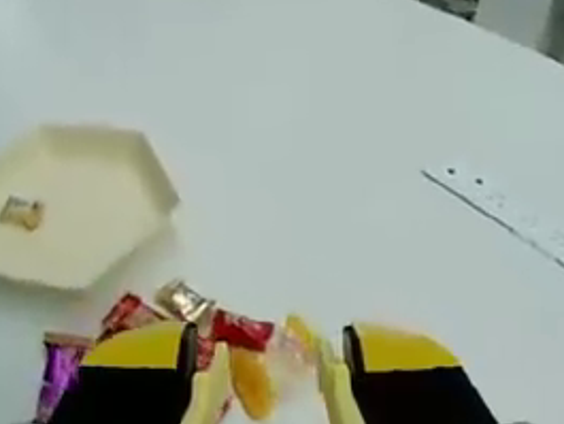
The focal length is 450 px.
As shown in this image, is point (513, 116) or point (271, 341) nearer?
point (271, 341)

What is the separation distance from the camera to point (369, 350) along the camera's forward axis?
98 mm

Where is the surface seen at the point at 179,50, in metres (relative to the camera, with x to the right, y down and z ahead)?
(-0.162, -0.251, 0.662)

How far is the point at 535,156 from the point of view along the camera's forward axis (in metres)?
0.529

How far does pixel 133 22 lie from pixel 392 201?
594 millimetres

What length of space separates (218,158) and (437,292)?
259mm

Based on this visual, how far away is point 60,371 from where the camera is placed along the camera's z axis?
0.835 ft

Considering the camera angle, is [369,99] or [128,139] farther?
[369,99]

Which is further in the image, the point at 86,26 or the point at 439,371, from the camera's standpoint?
the point at 86,26

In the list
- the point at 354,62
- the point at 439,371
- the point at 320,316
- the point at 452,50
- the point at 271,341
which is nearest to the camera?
the point at 439,371

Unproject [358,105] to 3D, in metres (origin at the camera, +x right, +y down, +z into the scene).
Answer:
(0.103, -0.141, 0.584)

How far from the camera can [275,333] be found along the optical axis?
1.042ft

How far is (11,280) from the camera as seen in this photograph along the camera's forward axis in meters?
0.294

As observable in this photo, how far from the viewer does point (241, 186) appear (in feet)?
1.444

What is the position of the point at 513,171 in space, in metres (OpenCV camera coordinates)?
(0.283, -0.039, 0.498)

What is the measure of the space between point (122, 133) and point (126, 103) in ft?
0.398

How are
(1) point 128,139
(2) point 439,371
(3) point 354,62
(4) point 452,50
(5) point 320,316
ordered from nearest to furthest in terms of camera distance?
1. (2) point 439,371
2. (5) point 320,316
3. (1) point 128,139
4. (3) point 354,62
5. (4) point 452,50

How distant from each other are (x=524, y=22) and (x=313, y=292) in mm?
2201

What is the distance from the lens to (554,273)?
1.239 feet

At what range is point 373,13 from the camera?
2.956ft

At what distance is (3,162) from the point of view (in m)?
0.389

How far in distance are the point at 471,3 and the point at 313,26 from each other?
9.584ft

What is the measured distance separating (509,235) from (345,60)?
0.404 m
